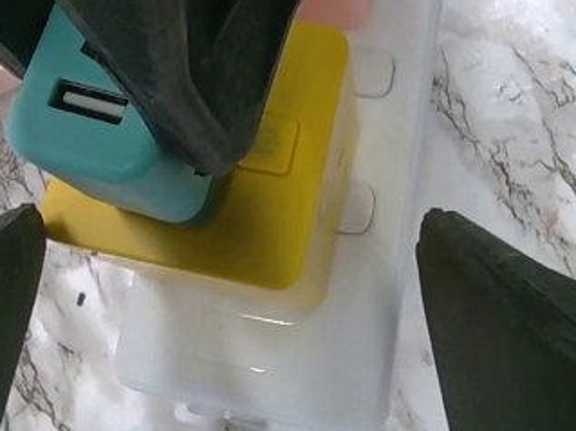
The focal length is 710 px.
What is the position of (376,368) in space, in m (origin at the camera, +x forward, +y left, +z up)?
(0.197, -0.024, -0.041)

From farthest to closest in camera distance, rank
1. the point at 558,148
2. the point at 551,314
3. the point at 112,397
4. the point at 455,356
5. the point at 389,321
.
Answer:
the point at 112,397
the point at 558,148
the point at 389,321
the point at 455,356
the point at 551,314

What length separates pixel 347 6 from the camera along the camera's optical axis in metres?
0.196

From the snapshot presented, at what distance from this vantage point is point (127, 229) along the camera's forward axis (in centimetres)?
14.7

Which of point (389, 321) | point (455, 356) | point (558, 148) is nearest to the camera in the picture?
point (455, 356)

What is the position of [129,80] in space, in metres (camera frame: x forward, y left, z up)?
(0.081, 0.019, 0.016)

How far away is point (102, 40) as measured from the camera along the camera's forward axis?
0.231 ft

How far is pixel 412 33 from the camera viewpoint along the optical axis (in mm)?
203

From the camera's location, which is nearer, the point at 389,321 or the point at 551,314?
the point at 551,314

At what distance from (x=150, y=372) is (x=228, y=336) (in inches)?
0.94

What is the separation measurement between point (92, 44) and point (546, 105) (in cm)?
22.7

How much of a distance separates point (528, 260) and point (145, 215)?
0.222ft

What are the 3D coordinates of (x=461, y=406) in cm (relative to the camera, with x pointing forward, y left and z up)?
(12.7, -3.0, -3.3)

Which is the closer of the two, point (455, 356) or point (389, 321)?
point (455, 356)

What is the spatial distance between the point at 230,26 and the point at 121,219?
0.231 ft

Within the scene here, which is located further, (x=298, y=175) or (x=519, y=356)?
(x=298, y=175)

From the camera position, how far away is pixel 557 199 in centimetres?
26.6

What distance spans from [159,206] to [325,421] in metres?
0.100

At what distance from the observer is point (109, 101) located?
0.107 metres

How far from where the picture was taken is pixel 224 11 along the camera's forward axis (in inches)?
3.27

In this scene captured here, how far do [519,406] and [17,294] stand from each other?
9.0cm

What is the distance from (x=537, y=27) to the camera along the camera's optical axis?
26.8cm

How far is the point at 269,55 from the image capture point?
0.105m
